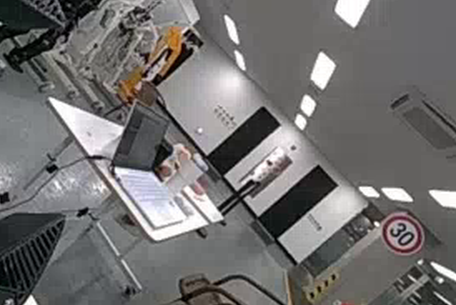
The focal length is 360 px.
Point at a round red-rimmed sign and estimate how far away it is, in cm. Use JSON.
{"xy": [401, 230], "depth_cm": 419.7}
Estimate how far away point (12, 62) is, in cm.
329.1
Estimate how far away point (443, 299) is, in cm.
859.9
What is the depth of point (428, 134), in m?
3.860
